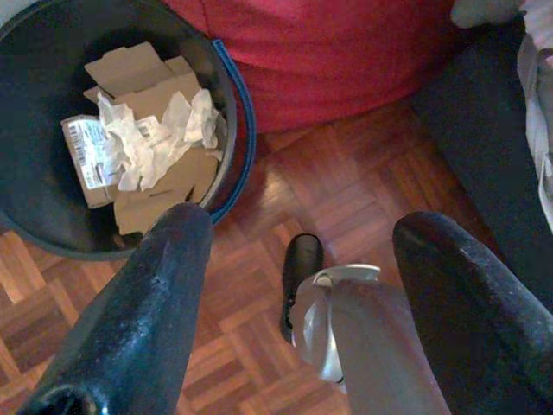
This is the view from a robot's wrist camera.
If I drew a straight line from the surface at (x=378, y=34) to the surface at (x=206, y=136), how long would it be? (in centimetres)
25.7 centimetres
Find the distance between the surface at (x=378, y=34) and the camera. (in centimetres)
42.8 centimetres
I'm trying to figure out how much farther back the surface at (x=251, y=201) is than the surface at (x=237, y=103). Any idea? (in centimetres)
21.5 centimetres
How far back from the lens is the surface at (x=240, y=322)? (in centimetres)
64.1 centimetres
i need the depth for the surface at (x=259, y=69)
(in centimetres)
42.0 centimetres
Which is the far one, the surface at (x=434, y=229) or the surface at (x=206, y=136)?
the surface at (x=206, y=136)
